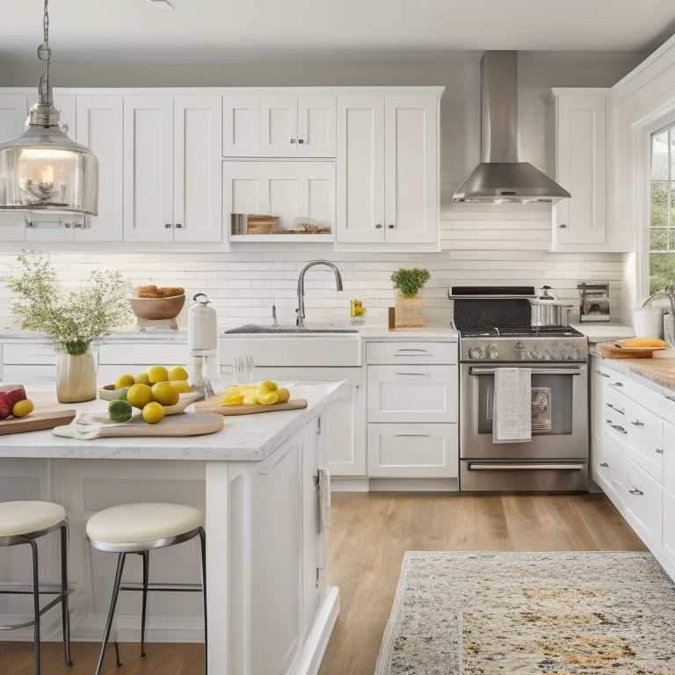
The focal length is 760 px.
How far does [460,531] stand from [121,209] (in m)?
3.19

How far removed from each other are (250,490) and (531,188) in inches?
144

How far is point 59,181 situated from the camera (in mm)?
2234

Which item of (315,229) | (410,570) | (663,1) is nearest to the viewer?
(410,570)

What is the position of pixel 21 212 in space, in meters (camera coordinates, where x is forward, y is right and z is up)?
(2.23, -0.93, 0.37)

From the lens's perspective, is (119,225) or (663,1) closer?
(663,1)

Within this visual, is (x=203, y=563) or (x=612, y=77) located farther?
(x=612, y=77)

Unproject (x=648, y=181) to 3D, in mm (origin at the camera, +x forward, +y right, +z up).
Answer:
(5129, 2105, 1057)

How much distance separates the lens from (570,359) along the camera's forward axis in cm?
482

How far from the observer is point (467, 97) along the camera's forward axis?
221 inches

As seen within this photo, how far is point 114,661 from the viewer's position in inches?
103

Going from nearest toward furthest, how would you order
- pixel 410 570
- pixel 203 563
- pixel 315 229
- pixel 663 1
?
1. pixel 203 563
2. pixel 410 570
3. pixel 663 1
4. pixel 315 229

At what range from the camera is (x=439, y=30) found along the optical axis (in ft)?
16.5

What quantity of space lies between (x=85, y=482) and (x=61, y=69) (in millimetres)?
4326

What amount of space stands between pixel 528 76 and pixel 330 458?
3149 mm

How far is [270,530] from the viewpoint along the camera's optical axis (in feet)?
7.16

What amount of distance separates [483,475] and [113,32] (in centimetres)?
385

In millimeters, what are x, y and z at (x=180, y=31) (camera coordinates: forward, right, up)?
(5078, -1052, 2055)

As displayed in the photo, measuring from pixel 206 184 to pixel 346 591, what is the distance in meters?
3.12

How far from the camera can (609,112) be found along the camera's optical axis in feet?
17.2

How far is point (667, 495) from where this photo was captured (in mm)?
3223

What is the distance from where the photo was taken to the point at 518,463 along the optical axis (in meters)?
4.88

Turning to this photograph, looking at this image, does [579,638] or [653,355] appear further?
[653,355]
